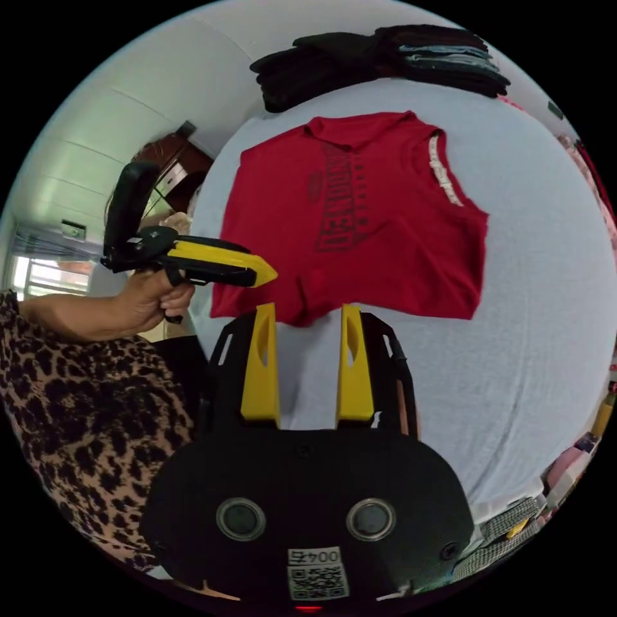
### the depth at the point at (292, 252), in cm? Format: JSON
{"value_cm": 23.5}

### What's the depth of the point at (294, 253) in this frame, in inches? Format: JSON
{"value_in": 9.2}

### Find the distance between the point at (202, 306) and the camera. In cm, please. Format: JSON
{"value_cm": 31.8}

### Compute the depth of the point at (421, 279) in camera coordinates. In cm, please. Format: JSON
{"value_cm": 16.4}

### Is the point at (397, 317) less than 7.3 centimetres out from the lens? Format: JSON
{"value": false}

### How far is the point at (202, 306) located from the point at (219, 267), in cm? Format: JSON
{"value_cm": 21.4}

